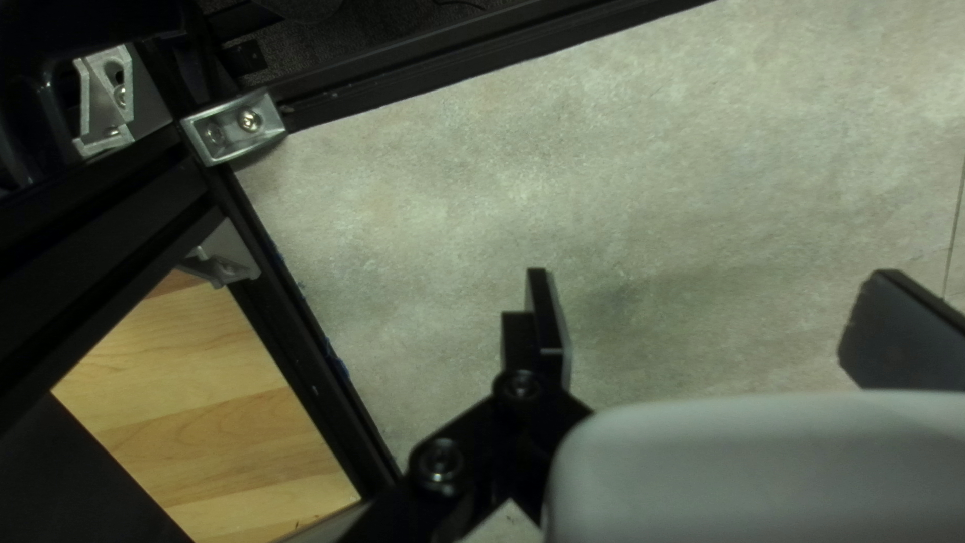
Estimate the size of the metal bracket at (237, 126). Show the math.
Actual span ≈ 3.4 cm
Endpoints: (193, 144), (278, 111)
Span in pixels = √((278 − 193)² + (144 − 111)²) = 91 px
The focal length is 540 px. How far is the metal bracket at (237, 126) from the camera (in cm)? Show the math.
Depth = focal length × actual span / span in pixels = 540 × 3.4 / 91 = 20.2 cm
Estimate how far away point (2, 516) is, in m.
0.279
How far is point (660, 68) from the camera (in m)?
0.213
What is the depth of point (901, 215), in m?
0.249
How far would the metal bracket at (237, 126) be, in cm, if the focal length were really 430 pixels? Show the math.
Depth = focal length × actual span / span in pixels = 430 × 3.4 / 91 = 16.1 cm
